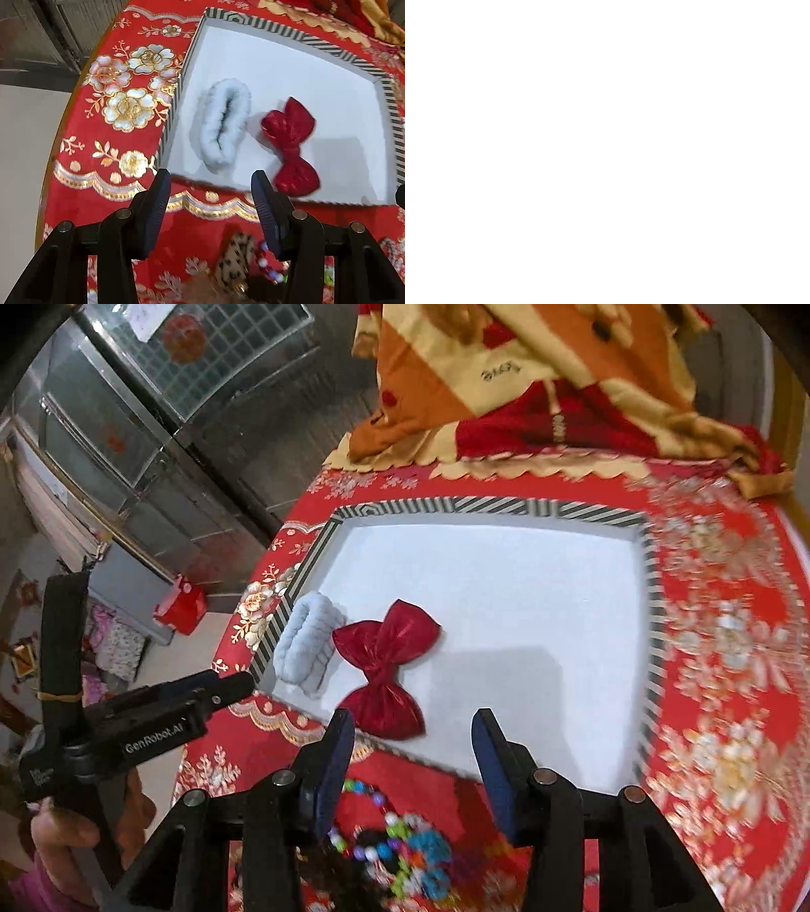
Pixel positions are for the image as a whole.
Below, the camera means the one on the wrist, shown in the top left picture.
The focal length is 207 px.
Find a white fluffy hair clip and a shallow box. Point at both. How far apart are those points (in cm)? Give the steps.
White fluffy hair clip: pixel (221, 125), depth ~ 18.2 cm
Shallow box: pixel (280, 28), depth ~ 26.2 cm
Offset in the image plane ~ 16.7 cm
Depth offset = 26.2 - 18.2 = 8.0 cm
Total distance = sqrt(offset in the image plane**2 + depth offset**2) = sqrt(16.7**2 + 8.0**2) = 18.5 cm
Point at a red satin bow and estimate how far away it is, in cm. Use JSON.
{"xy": [293, 149], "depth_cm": 20.4}
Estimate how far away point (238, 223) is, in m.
0.19
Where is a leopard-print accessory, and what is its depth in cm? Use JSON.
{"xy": [236, 259], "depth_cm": 15.9}
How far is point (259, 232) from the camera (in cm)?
19.0
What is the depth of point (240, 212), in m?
0.20
